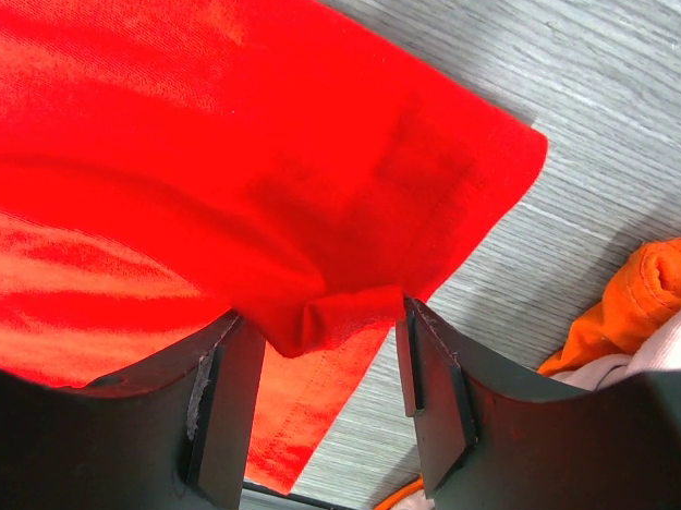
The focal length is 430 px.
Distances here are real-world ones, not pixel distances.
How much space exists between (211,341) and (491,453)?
0.064 metres

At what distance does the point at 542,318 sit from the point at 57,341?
0.206 meters

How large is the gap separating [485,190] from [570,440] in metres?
0.102

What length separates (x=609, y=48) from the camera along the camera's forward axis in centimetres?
11.9

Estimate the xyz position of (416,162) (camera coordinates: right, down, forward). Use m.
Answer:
(0.024, -0.029, 0.136)

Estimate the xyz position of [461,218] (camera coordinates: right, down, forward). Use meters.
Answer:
(0.041, -0.012, 0.144)

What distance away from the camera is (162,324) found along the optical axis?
177mm

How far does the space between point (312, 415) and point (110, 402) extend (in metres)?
0.166

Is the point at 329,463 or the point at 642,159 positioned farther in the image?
the point at 329,463

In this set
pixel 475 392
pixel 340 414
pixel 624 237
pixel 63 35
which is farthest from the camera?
pixel 340 414

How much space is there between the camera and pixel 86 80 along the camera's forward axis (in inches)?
4.93

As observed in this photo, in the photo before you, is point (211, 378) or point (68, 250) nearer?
point (211, 378)

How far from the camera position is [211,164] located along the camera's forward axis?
0.139m

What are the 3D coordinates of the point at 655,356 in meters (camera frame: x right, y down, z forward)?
(0.099, 0.032, 0.133)

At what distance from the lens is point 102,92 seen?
127 millimetres

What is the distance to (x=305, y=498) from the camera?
26.6cm

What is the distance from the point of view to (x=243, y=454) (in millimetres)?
115

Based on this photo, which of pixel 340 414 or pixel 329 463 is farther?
pixel 329 463

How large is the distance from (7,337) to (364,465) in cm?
18.8

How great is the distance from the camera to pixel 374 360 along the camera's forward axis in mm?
193

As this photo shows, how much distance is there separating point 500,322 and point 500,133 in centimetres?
8.2

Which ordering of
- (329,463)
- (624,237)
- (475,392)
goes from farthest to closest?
(329,463) > (624,237) > (475,392)

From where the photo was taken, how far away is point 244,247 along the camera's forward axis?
5.90 inches
